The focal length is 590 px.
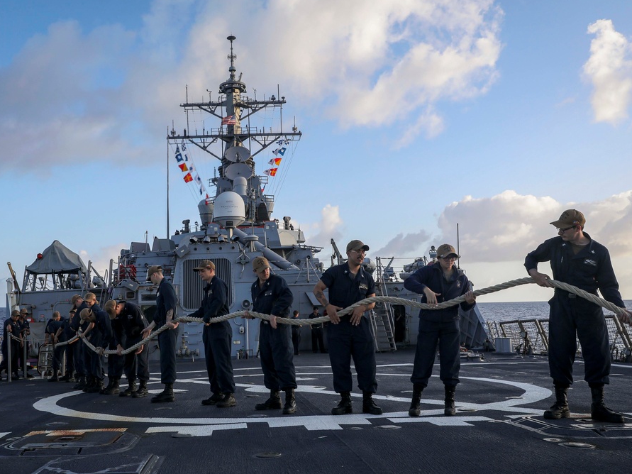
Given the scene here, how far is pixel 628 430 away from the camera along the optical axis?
4204 mm

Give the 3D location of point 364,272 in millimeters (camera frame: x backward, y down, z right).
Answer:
(-5976, 354, 485)

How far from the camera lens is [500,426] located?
449cm

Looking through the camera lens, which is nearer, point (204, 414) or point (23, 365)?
point (204, 414)

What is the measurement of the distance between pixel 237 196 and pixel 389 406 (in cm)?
1487

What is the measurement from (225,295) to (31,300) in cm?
1484

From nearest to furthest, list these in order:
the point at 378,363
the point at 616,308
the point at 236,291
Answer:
1. the point at 616,308
2. the point at 378,363
3. the point at 236,291

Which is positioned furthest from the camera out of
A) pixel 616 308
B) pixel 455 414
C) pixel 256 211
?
pixel 256 211

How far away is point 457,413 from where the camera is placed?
5.35m

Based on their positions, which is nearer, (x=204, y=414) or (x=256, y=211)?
(x=204, y=414)

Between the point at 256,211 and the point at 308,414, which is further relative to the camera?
the point at 256,211

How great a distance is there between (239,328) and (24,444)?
1193cm

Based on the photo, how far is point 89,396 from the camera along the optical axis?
8266 mm

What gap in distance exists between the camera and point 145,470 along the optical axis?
3.32 meters

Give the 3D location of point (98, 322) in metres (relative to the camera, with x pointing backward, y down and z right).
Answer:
(-8.93, 1.29, -3.29)

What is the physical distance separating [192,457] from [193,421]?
180 centimetres

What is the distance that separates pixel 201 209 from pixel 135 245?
3.08 m

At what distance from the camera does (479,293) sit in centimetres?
504

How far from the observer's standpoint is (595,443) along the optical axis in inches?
148

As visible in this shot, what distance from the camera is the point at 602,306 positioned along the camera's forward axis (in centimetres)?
445

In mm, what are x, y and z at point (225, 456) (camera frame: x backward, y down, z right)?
(-3715, 1373, -568)

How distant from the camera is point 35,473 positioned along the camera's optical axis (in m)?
3.27

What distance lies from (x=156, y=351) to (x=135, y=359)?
8.89 metres
